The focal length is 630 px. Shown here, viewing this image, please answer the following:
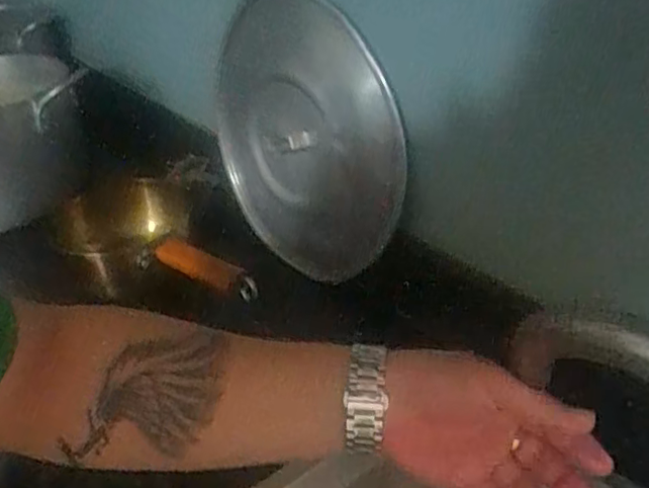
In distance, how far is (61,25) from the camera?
113.1 cm

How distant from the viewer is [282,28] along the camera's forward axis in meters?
0.722

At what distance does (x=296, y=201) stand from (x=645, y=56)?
397 mm

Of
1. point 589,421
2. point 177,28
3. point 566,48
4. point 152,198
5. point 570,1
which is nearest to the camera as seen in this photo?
point 589,421

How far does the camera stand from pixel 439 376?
0.350 meters

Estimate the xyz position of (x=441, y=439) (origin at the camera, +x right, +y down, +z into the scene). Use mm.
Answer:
(66, 111, 363)

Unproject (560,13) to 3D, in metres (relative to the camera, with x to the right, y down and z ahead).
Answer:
(0.160, -0.156, 0.428)

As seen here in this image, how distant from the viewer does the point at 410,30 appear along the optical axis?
53.5cm

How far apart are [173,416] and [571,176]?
52.4 cm

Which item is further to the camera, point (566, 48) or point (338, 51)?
point (338, 51)

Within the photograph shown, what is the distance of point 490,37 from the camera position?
0.475 metres

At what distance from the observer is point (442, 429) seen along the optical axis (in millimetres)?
360

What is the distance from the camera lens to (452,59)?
54.5 centimetres

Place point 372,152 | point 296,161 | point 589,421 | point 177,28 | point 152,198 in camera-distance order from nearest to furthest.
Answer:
point 589,421
point 372,152
point 296,161
point 152,198
point 177,28

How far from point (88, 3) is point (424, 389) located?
0.985 metres

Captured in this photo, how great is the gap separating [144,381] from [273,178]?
0.446 metres

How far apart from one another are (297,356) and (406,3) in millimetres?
289

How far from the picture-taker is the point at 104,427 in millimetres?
353

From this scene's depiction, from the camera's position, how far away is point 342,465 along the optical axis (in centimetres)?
55.0

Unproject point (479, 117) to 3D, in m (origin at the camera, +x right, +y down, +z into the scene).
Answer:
(0.157, -0.128, 0.639)

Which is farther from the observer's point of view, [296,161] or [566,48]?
[296,161]

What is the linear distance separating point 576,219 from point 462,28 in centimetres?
35.5

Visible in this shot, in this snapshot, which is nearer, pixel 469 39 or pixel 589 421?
pixel 589 421
